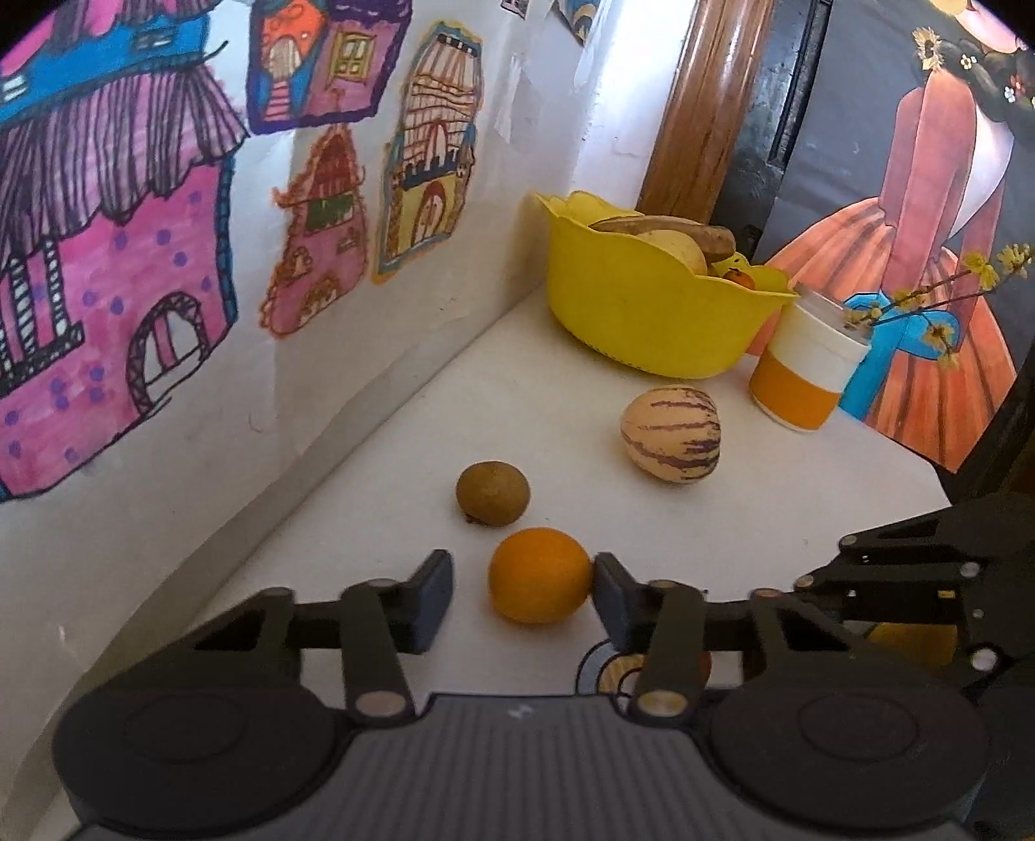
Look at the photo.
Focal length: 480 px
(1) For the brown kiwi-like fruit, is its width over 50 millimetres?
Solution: Nope.
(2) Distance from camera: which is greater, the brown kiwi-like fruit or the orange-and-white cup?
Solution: The orange-and-white cup.
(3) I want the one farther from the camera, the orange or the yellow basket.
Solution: The yellow basket.
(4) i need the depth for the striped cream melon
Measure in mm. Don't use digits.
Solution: Two hundred twenty-five millimetres.
